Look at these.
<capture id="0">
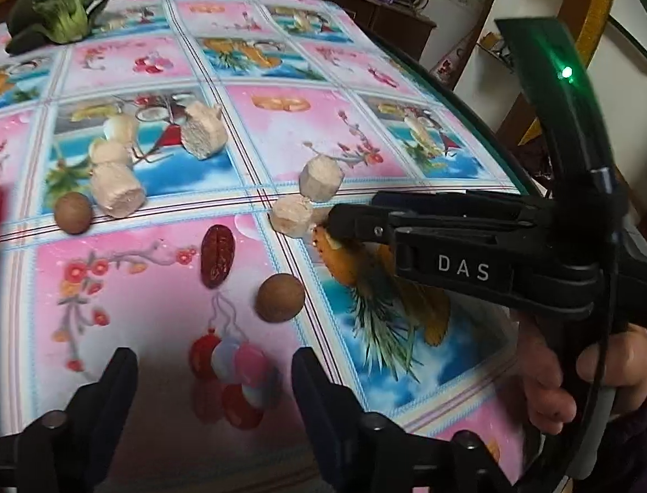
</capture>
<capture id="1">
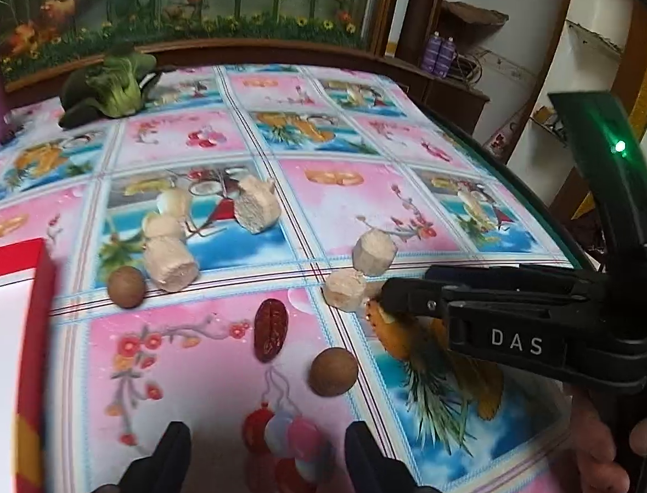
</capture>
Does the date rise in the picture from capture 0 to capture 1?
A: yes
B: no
B
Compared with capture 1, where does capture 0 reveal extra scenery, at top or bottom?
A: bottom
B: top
A
